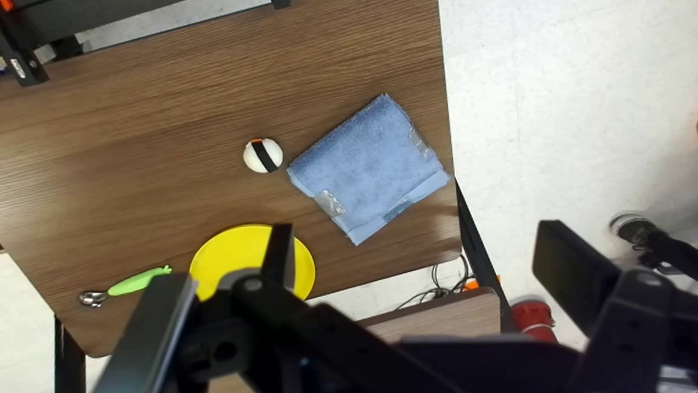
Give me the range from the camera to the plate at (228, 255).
0.648 meters.
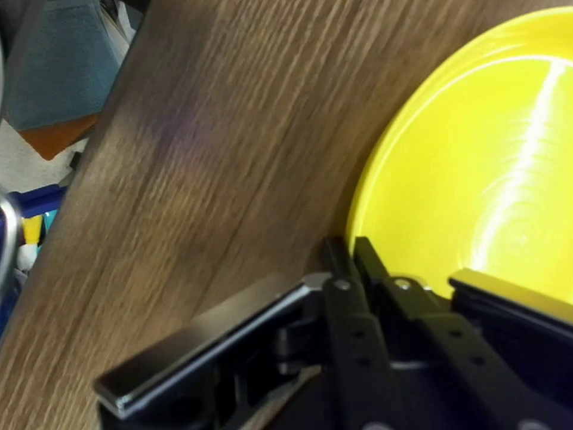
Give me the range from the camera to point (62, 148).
0.632 meters.
